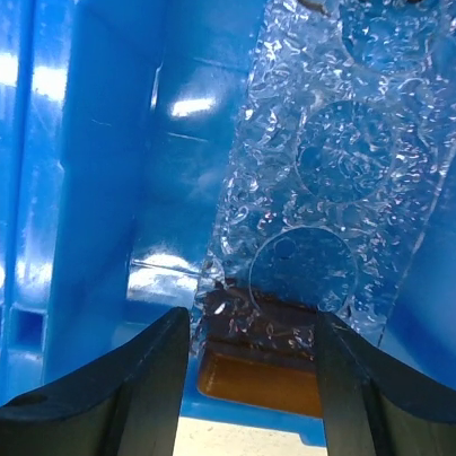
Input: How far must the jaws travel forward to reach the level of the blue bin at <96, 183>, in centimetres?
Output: 2.7 centimetres
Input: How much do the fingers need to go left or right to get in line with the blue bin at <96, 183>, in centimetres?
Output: Left 4.8 centimetres
